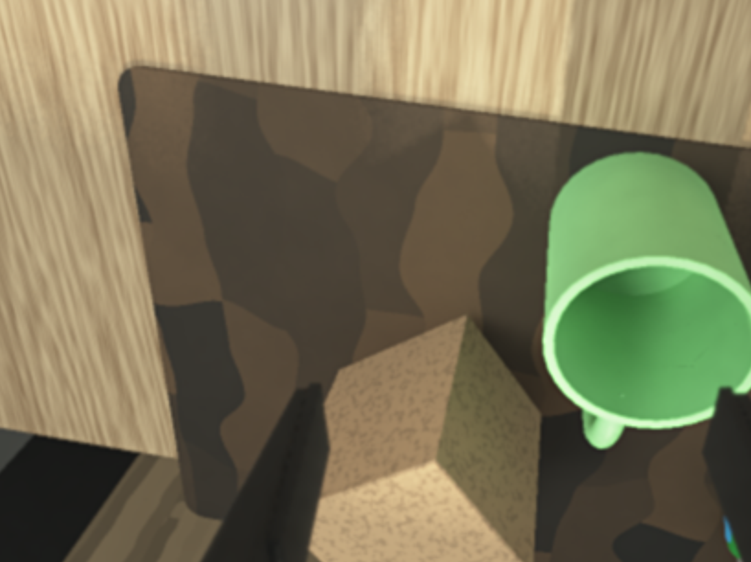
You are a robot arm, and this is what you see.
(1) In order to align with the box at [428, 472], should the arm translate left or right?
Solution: left
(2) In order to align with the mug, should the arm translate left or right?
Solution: right
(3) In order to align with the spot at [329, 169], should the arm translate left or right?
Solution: left
